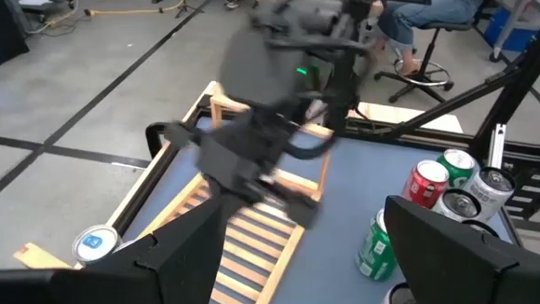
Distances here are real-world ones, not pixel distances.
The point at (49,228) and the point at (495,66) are 12.6 feet apart.
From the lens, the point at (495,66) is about 9.7 feet away.
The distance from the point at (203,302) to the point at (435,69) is 10.8 feet.
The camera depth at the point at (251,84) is 0.8 feet.
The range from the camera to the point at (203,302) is 0.3 feet.
